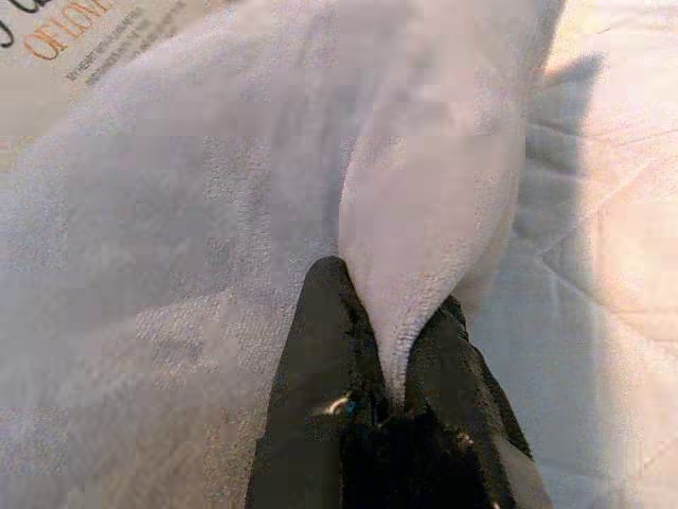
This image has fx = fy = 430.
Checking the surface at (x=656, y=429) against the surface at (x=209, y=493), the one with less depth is the surface at (x=209, y=493).
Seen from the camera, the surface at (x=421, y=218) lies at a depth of 0.080 m.
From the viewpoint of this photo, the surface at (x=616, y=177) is 0.230 m away.
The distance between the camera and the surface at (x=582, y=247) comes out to 0.211 m.
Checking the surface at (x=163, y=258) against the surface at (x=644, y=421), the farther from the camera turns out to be the surface at (x=644, y=421).
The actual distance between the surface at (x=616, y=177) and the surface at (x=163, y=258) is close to 0.236 m.
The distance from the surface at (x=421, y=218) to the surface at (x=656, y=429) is 0.146 m.
